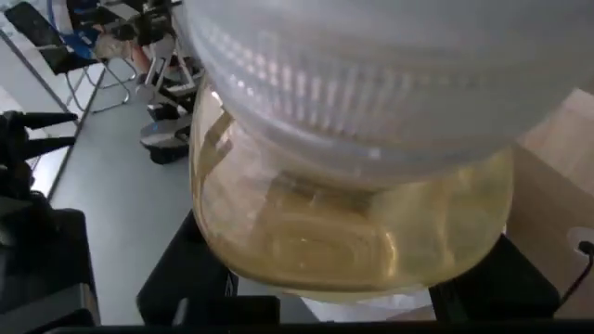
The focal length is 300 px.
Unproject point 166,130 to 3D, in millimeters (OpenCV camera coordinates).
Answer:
(-765, -206, 1796)

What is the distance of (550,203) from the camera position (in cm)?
51.1

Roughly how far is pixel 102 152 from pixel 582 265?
2485mm

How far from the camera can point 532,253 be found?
48.0cm

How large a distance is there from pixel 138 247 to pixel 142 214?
0.690 ft

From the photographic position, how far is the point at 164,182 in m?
1.80

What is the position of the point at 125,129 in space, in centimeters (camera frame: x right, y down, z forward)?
(-131.4, -27.6, 233.4)

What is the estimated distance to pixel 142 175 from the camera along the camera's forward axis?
1.88 m

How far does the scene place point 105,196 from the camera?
1.79 m

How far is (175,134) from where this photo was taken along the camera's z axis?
5.805 ft

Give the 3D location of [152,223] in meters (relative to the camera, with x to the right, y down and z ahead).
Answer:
(-0.746, 0.305, 1.576)

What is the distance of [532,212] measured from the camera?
532mm

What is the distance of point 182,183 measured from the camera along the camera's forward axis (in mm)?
1761

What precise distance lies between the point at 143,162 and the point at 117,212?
0.41 meters

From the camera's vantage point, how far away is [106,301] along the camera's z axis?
50.99 inches

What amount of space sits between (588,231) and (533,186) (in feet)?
0.33

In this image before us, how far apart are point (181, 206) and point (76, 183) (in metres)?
0.85
